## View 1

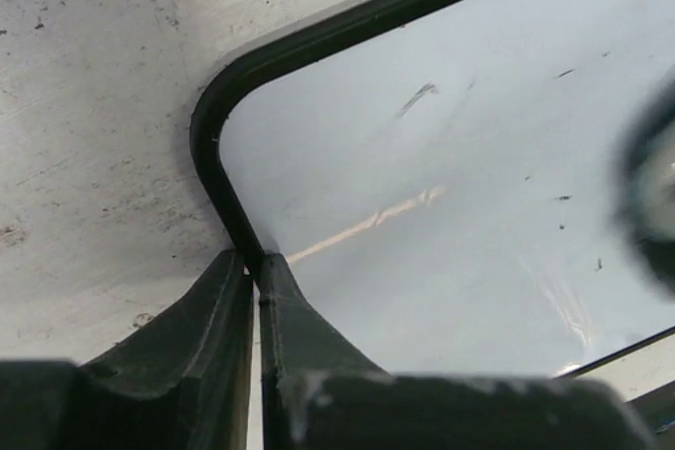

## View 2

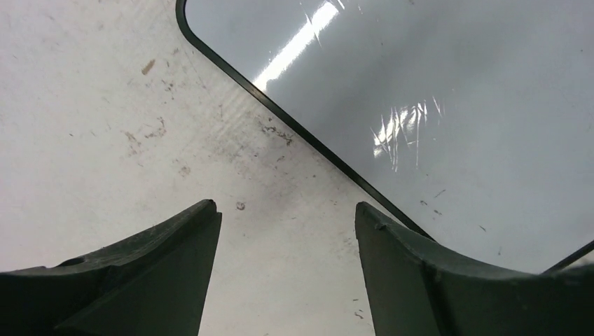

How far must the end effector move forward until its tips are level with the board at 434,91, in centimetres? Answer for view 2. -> 7
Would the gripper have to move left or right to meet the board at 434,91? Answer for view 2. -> right
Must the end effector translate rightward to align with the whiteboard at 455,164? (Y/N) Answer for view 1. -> Y
